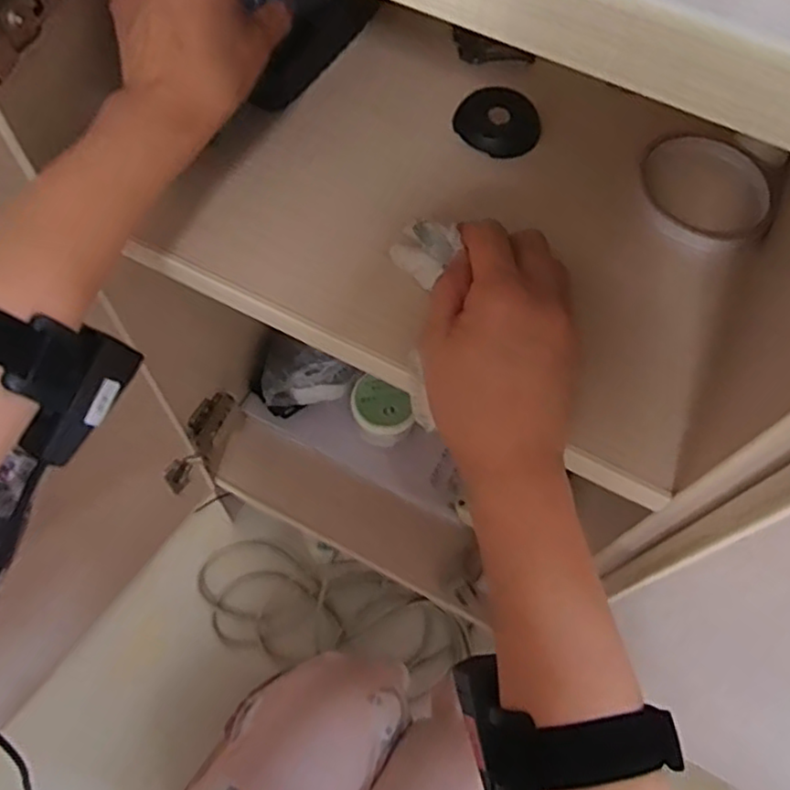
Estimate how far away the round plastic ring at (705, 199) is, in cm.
40.4
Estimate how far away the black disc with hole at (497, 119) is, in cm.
43.0
